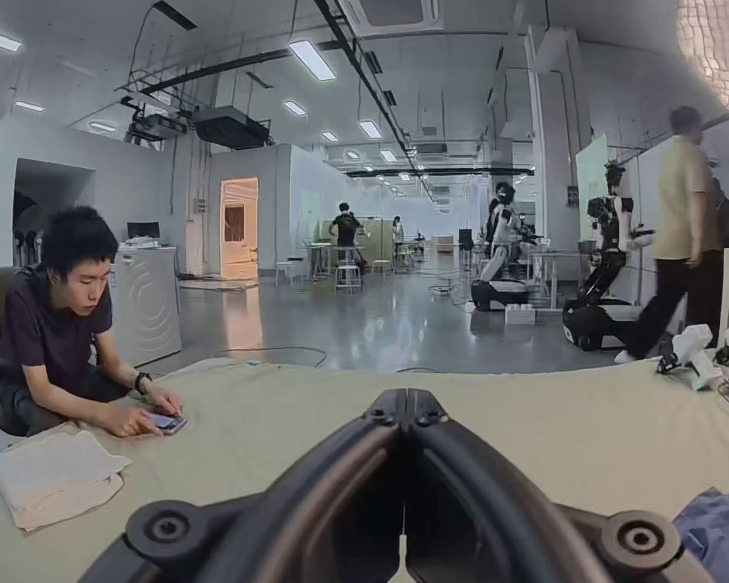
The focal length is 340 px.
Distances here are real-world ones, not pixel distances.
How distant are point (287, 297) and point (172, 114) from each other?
199.10 inches

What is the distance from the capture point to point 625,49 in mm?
4312

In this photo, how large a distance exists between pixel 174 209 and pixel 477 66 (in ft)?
24.039

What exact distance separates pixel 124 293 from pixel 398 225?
5522 millimetres

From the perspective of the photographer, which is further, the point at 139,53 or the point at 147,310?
the point at 139,53

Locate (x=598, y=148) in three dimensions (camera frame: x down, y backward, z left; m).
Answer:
(-1.589, -3.028, -2.651)

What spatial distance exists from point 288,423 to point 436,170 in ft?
22.934

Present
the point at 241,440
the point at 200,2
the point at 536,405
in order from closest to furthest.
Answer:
the point at 241,440
the point at 536,405
the point at 200,2

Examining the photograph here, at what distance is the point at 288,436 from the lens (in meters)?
0.714

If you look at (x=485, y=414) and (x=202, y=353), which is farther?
(x=202, y=353)

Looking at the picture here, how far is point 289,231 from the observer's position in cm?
686.8

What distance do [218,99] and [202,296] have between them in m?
4.467

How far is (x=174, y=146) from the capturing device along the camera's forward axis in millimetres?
6654

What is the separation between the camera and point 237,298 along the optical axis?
5236mm

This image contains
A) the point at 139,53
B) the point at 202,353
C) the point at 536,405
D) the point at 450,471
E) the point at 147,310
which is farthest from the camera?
the point at 139,53

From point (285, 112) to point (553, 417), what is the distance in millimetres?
8197

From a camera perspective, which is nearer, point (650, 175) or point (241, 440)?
point (241, 440)

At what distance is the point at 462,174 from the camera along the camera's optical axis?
668.6 centimetres

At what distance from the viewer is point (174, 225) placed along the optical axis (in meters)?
6.889

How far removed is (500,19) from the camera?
4354 millimetres

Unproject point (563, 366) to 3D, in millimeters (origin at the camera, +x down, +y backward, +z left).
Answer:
(565, -2094, -1362)

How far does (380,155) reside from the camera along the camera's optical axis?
293.10 inches

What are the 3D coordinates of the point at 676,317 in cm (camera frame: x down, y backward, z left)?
(31.1, -205.0, -256.4)
